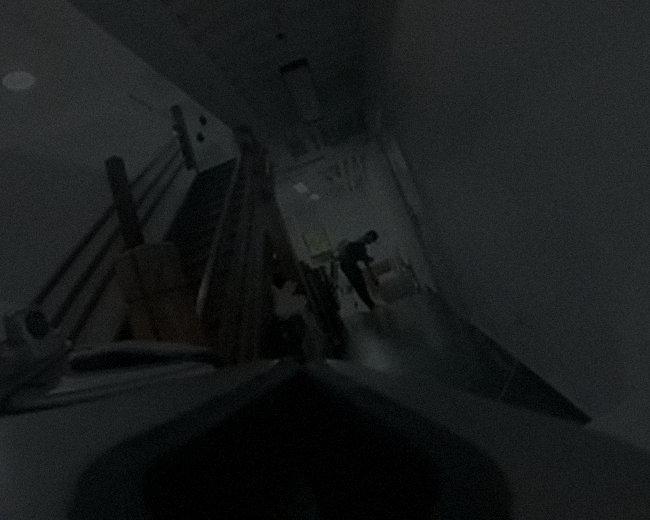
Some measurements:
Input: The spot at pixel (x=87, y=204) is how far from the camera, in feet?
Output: about 9.3 feet
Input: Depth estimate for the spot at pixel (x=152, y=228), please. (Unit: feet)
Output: about 12.0 feet
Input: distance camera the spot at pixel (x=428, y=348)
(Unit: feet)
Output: about 9.9 feet
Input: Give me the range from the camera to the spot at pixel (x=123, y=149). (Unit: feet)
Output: about 12.2 feet
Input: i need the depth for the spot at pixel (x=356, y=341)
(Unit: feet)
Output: about 12.9 feet
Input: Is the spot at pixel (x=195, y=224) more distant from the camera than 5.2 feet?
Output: yep
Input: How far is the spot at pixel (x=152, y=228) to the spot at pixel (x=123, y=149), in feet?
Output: about 3.5 feet
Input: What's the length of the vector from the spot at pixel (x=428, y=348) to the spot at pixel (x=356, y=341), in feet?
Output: about 3.5 feet
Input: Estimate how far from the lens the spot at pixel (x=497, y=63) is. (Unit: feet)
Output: about 3.2 feet
